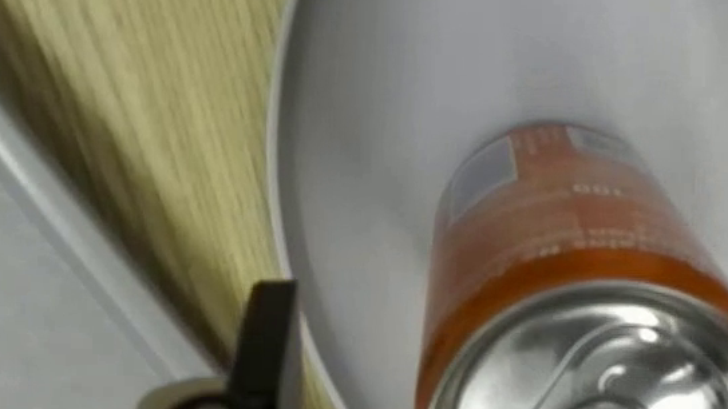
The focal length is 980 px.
Checking: how far is pixel (51,86) from my camera right now?
a: 15 cm
b: 24 cm
b

Which lies at the greater depth: pixel (668,322) or pixel (166,181)?
a: pixel (668,322)
b: pixel (166,181)
b

please estimate depth for pixel (376,139)
a: 45 cm
b: 24 cm
c: 85 cm
d: 13 cm
b

Estimate depth: pixel (185,130).
a: 12 cm
b: 50 cm
c: 104 cm
d: 25 cm
d

Calculate the distance from pixel (668,322) to pixel (51,86).
a: 8 cm
b: 17 cm
b

Camera-to-pixel (703,173) range?
a: 24 cm
b: 11 cm
a

